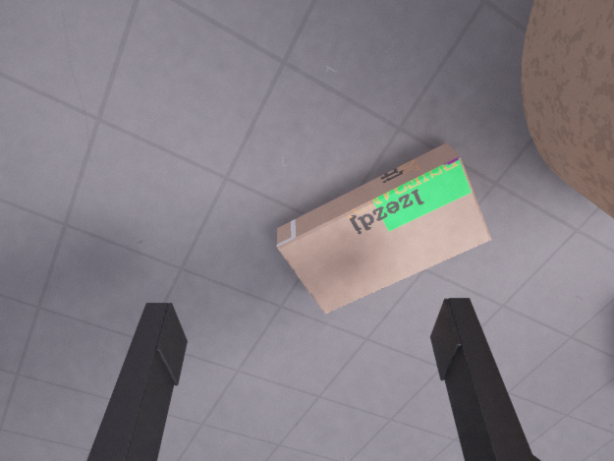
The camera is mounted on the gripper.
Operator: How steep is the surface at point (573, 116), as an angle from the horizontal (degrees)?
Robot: 90 deg
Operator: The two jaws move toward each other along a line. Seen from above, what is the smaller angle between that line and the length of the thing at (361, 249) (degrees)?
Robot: 28 deg
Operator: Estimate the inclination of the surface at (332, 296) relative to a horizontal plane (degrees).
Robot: 0 deg
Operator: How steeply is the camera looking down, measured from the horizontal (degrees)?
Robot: 59 deg
